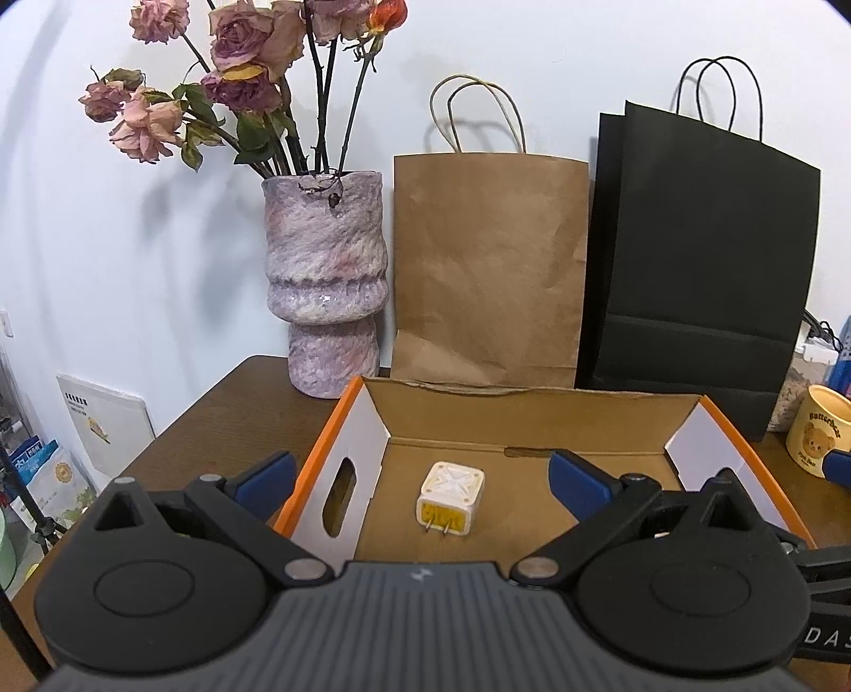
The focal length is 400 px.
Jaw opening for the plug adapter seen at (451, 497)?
approx. 1.7 inches
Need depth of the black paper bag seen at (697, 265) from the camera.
approx. 12.2 inches
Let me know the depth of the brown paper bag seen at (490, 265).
approx. 15.7 inches
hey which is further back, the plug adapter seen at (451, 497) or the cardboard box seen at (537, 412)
the cardboard box
